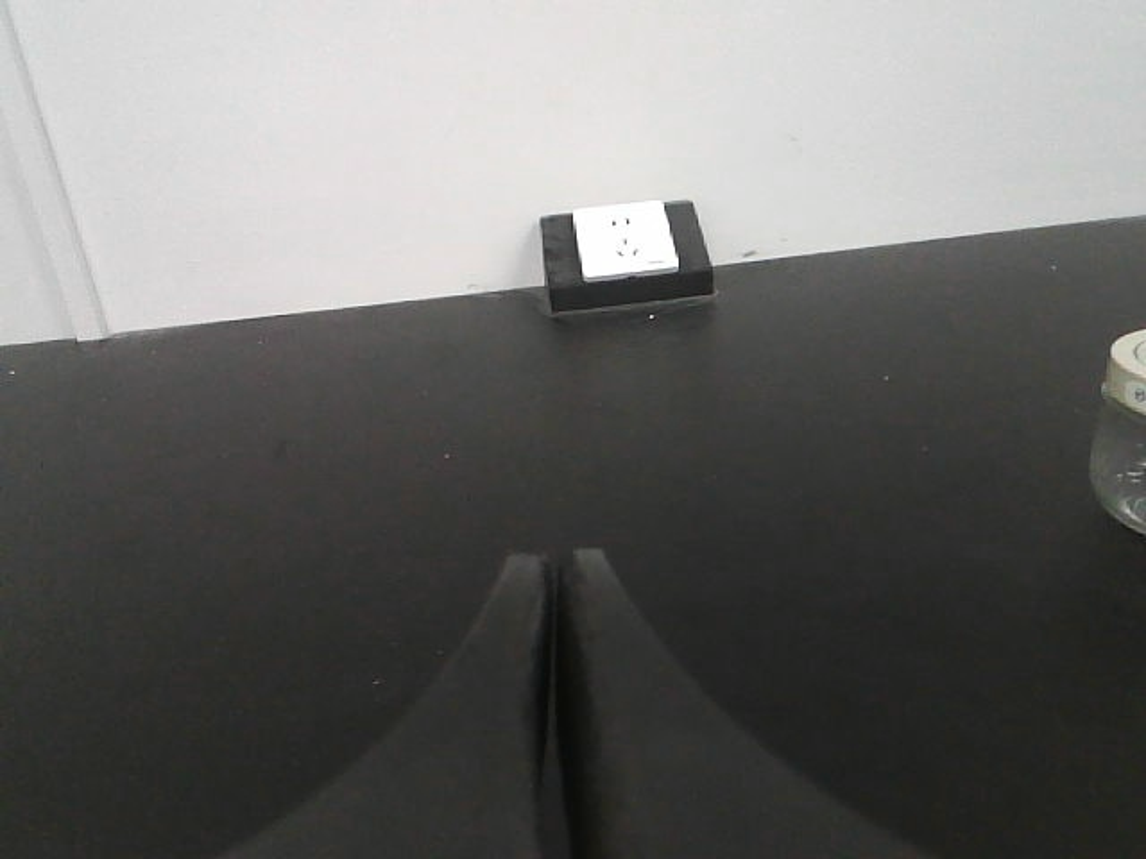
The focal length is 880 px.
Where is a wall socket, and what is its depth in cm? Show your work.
Position in the image: (627, 237)
Edge pixels: (578, 246), (672, 235)
Size in pixels = sqrt((672 - 578)^2 + (246 - 235)^2) = 95 px
Actual size ≈ 8.6 cm
Distance = focal length * actual size / size in pixels = 880 * 8.6 / 95 = 79.7 cm
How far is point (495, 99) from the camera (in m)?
0.79
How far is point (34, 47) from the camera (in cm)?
74.8
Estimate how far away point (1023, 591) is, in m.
0.38
